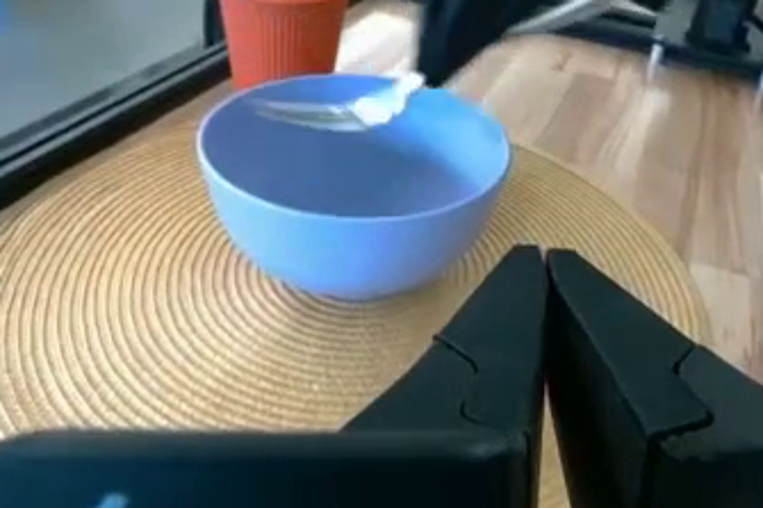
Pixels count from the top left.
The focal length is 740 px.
From the blue bowl located at (356, 187), the jaws are off to the right as seen in the photo.
Sliding the orange cup located at (283, 21) over to the silver fork located at (342, 115) would move it in the image in this vertical direction: down.
The way the blue bowl located at (356, 187) must go, vertically in the frame, to land at the orange cup located at (283, 21) is up.
